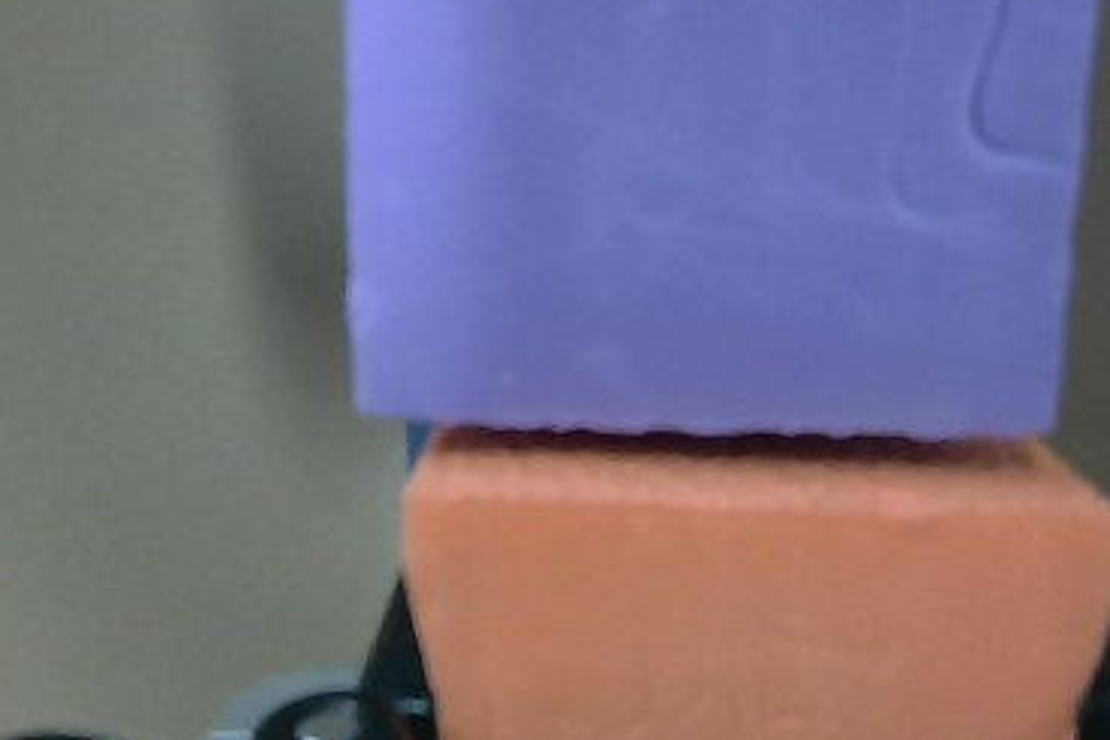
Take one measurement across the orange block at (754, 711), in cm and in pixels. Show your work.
Physical span ≈ 4.9 cm
Edges: (437, 705), (1073, 718)
Span in pixels = √((1073 - 437)² + (718 - 705)²) = 636 px
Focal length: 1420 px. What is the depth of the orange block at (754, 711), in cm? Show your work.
Depth = focal length × physical span / span in pixels = 1420 × 4.9 / 636 = 10.9 cm
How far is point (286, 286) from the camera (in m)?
0.179
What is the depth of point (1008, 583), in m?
0.115
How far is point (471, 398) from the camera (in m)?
0.117
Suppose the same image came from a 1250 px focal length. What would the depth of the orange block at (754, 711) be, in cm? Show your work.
Depth = focal length × physical span / span in pixels = 1250 × 4.9 / 636 = 9.6 cm
